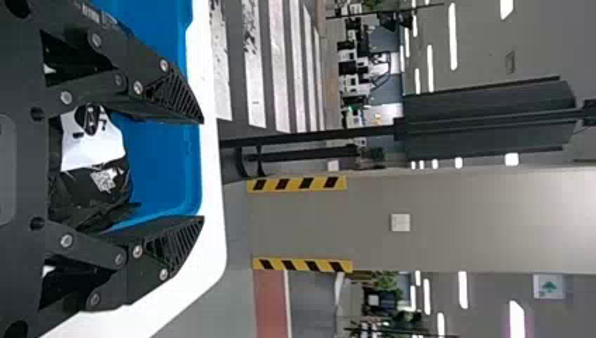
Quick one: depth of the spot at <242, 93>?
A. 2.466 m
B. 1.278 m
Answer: A
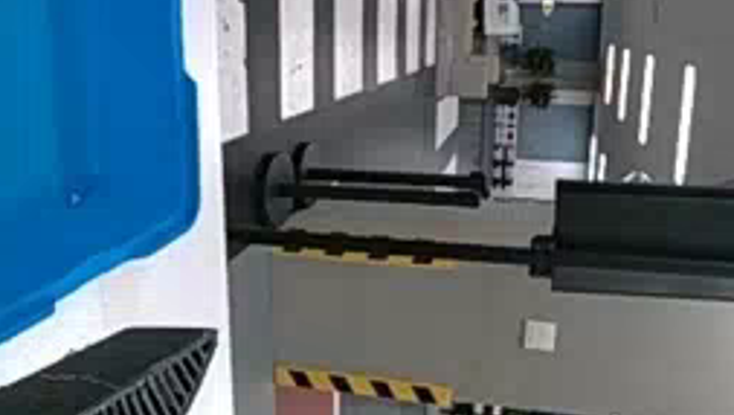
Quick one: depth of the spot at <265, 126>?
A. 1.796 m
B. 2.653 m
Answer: B
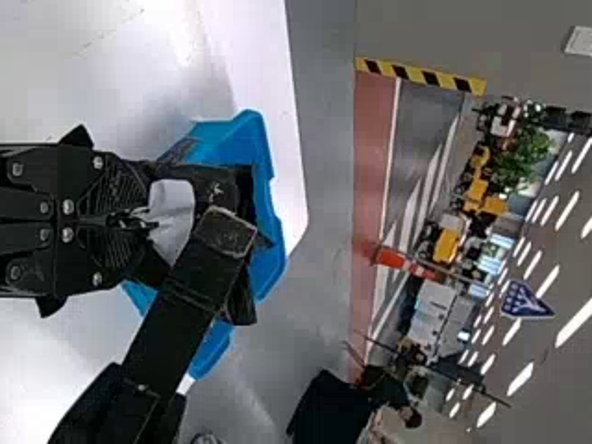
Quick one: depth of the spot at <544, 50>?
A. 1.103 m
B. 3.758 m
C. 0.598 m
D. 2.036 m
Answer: D
